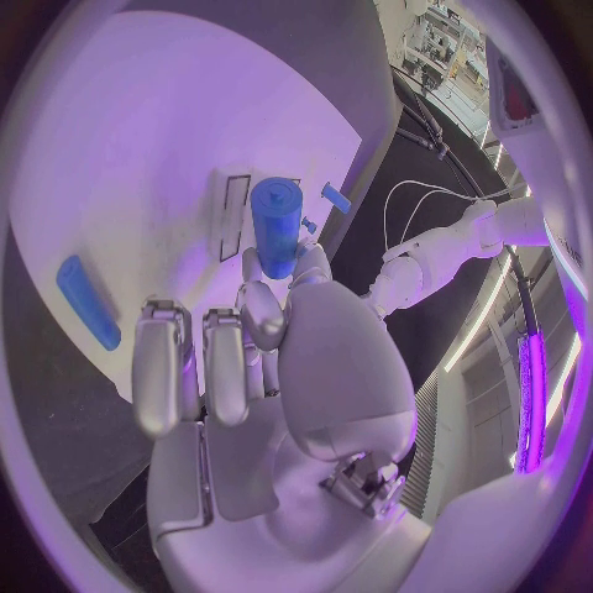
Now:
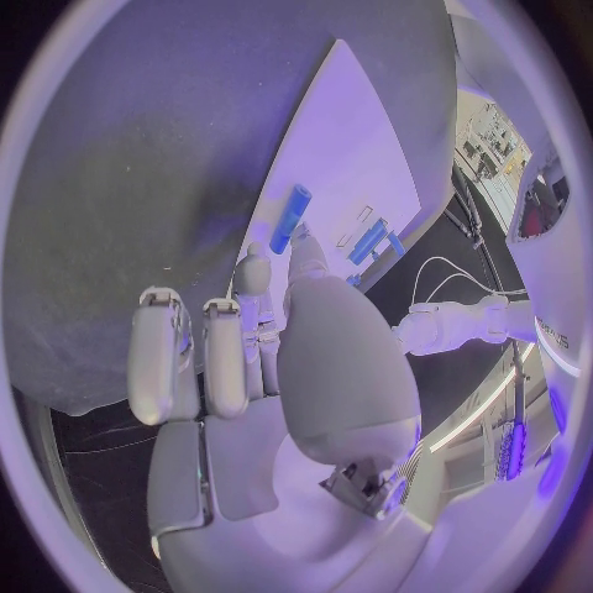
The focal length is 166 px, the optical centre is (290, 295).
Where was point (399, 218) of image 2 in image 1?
[332, 157]
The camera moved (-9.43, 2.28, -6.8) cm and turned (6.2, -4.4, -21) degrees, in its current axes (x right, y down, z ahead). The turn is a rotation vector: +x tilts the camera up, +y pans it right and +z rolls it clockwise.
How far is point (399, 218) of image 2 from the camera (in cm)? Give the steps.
In image 1: (332, 157)
Lens distortion: too large to triangulate
Depth by eye ≈ 27.3 cm
